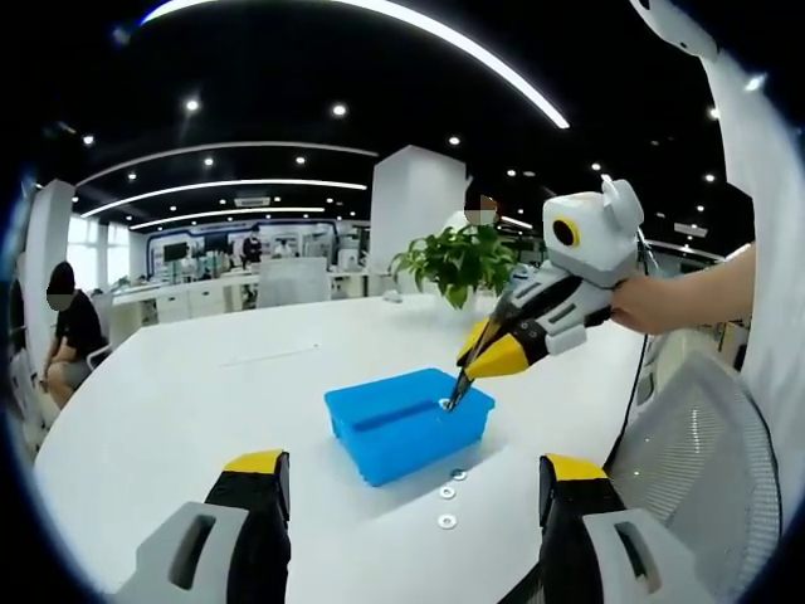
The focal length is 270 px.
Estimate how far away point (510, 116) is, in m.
2.024
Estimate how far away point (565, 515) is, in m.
0.057
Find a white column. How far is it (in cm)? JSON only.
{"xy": [418, 188], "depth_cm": 293.7}
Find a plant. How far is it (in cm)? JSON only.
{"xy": [468, 258], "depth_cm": 73.8}
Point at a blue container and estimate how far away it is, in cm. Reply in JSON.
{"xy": [393, 427], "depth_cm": 31.7}
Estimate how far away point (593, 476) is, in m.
0.073
